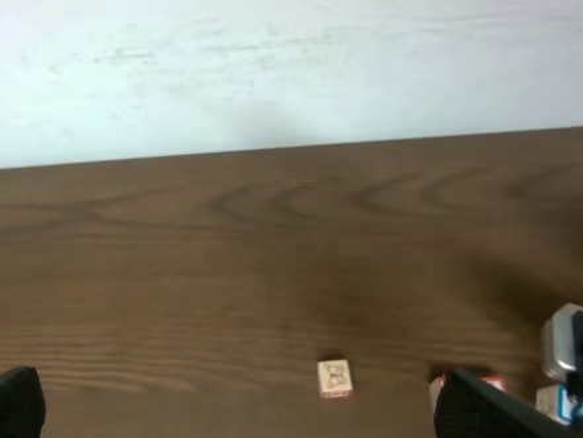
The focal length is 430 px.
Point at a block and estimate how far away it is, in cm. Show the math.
Pixel: (333, 369)
Endpoints: (333, 359), (337, 398)
Apparent size = sqrt((337 - 333)^2 + (398 - 359)^2) = 39 px
Actual size: about 3.8 cm
Distance from the camera = focal length * actual size / apparent size = 430 * 3.8 / 39 = 41.9 cm
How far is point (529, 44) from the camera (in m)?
0.535
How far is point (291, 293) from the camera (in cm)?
52.1
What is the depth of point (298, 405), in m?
0.452
